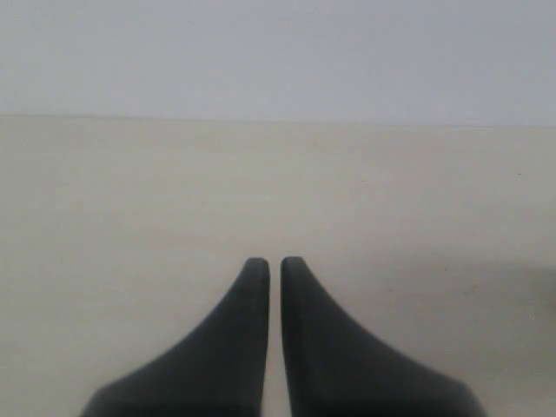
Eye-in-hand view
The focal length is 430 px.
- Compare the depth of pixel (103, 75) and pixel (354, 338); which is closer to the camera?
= pixel (354, 338)
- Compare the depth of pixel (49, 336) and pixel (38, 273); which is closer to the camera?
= pixel (49, 336)
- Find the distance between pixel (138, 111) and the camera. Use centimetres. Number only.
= 68.2
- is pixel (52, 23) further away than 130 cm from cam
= No
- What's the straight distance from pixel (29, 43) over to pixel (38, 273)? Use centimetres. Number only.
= 39.5
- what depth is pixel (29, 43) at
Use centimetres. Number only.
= 62.0
